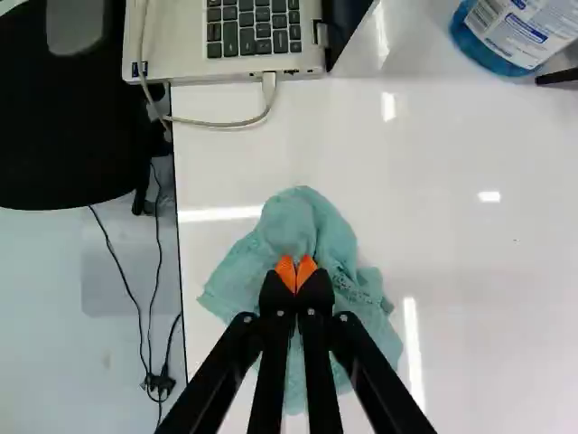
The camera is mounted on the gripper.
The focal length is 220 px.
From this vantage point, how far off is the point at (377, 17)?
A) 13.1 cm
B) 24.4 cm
B)
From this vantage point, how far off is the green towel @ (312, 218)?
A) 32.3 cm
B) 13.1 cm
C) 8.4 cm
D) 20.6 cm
D)
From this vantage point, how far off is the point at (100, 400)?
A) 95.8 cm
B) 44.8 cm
A)
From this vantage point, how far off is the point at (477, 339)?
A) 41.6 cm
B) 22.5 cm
B)
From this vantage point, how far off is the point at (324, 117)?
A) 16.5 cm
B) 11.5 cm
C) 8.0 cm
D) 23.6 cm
D)
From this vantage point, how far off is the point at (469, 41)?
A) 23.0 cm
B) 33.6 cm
A)
